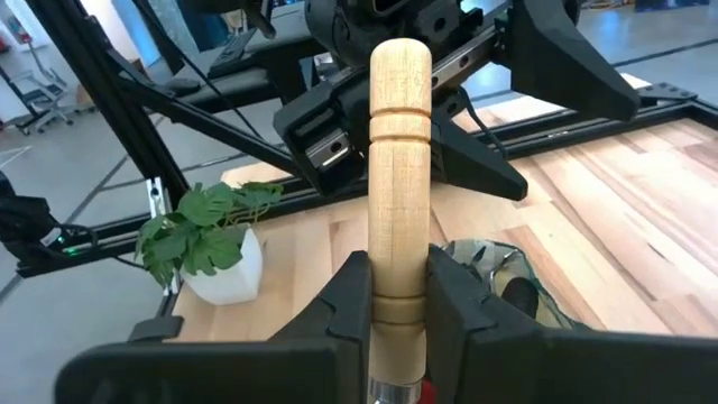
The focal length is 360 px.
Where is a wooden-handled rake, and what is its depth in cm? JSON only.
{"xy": [399, 168], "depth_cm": 9.7}
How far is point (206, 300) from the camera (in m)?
0.40
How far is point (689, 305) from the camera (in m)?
0.30
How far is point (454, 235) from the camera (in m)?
0.43
